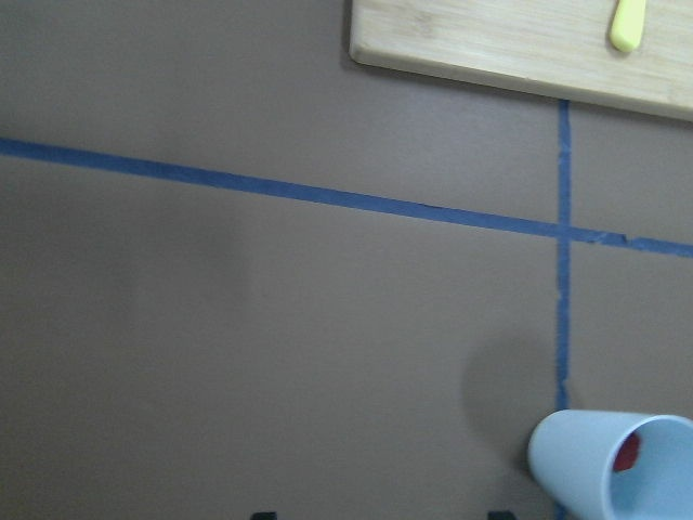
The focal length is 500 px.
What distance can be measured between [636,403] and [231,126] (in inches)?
12.86

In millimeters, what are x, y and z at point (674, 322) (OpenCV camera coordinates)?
(232, 42, 357)

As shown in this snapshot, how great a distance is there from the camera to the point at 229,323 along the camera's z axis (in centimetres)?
30.1

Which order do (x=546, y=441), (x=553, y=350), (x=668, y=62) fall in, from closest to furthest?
1. (x=546, y=441)
2. (x=553, y=350)
3. (x=668, y=62)

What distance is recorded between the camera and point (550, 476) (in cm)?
29.5

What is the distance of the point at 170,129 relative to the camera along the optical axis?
307 mm

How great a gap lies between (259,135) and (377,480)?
0.225 metres

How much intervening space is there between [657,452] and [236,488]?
0.810ft

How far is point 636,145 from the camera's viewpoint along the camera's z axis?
14.49 inches

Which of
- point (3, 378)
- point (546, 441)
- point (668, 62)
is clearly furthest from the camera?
point (668, 62)

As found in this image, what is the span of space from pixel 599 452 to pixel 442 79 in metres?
0.247

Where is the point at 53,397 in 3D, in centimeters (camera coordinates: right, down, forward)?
(-16.3, 7.4, 27.9)

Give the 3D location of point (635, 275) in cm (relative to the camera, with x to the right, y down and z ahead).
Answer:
(20.3, 0.9, 35.5)

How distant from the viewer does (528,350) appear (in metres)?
0.334

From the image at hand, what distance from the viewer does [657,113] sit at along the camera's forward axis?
14.53 inches

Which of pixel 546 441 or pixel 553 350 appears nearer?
pixel 546 441

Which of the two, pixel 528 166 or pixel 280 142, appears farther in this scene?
pixel 528 166

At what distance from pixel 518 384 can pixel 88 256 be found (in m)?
0.277

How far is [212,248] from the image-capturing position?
0.304m

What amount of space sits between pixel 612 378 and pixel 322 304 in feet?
0.673

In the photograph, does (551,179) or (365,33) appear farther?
(551,179)

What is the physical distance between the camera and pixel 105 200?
29.5 centimetres

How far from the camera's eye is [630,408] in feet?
1.124
